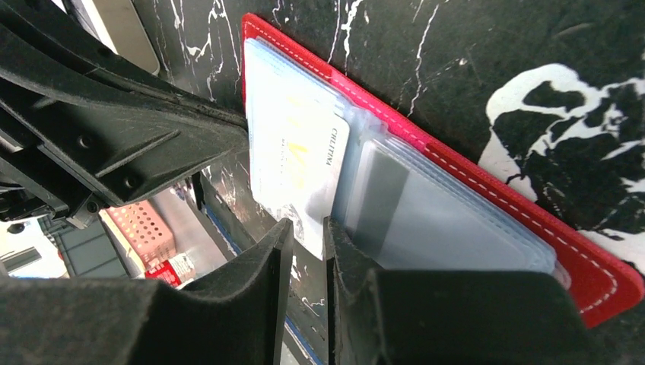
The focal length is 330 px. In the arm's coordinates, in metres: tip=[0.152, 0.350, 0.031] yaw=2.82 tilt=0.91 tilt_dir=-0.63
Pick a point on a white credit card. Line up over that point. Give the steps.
White credit card: pixel (299, 132)
Where the gripper would land: (314, 220)
Offset right in the image ~ -0.008 m
Offset up in the image ~ 0.042 m
Image right, in the arm's axes = (cos(yaw), sin(yaw)) = (cos(2.82), sin(2.82)) = (-0.949, 0.316)
Image up, in the arm's axes = (-sin(yaw), cos(yaw)) = (-0.316, -0.949)
Move = offset right * image right + offset up * image up = -0.008 * (-0.949, 0.316) + 0.042 * (-0.316, -0.949) = (-0.006, -0.042) m
Target = tip + move = (0.152, 0.350) + (-0.006, -0.042) = (0.146, 0.308) m
Length of the move = sqrt((-0.006)**2 + (-0.042)**2) = 0.042 m
Lined up to begin with (within 0.02 m)? 0.042 >= 0.02, so no
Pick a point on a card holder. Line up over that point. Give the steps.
Card holder: pixel (605, 290)
Where the gripper would land: (314, 220)
Offset right in the image ~ 0.096 m
Offset up in the image ~ 0.039 m, after correcting for the viewing angle (in raw pixels, the point is below the landing spot)
Image right, in the arm's axes = (cos(yaw), sin(yaw)) = (cos(2.82), sin(2.82)) = (-0.949, 0.316)
Image up, in the arm's axes = (-sin(yaw), cos(yaw)) = (-0.316, -0.949)
Move = offset right * image right + offset up * image up = 0.096 * (-0.949, 0.316) + 0.039 * (-0.316, -0.949) = (-0.103, -0.007) m
Target = tip + move = (0.152, 0.350) + (-0.103, -0.007) = (0.049, 0.343) m
Length of the move = sqrt((-0.103)**2 + (-0.007)**2) = 0.103 m
Lined up to begin with (within 0.02 m)? 0.103 >= 0.02, so no
